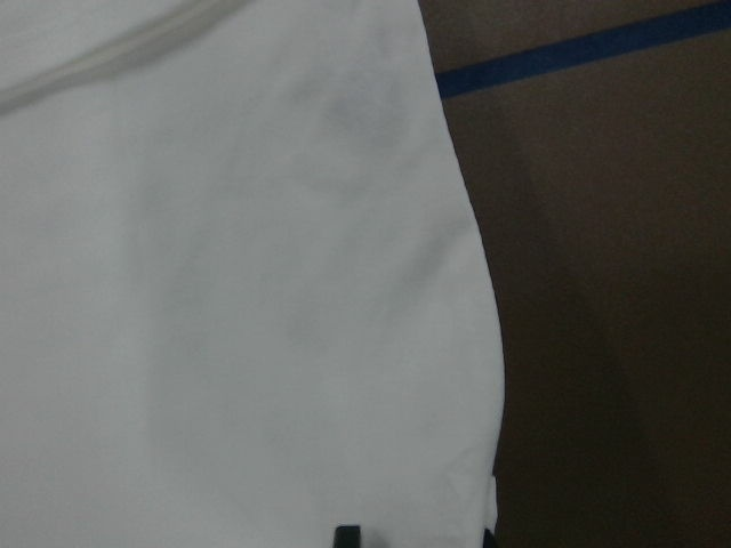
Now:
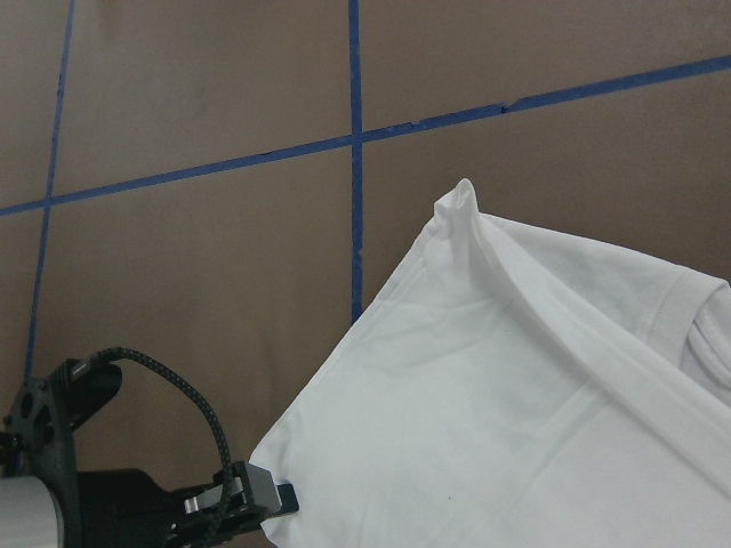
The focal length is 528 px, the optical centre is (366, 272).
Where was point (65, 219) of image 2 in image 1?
out of view
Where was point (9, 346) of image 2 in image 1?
out of view
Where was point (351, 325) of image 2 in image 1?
out of view
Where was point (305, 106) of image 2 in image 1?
out of view
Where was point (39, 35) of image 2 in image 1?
out of view
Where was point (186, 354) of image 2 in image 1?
out of view
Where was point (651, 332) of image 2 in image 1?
out of view
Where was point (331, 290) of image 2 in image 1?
out of view
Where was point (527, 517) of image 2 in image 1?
out of view
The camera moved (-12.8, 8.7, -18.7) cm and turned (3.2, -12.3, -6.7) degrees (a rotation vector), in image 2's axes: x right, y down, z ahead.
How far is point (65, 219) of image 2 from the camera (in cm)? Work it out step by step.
Match in image 1: out of view, so can't triangulate
Depth by eye ~ 59.6 cm
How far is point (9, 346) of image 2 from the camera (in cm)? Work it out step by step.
Match in image 1: out of view, so can't triangulate
Depth by eye ~ 59.4 cm
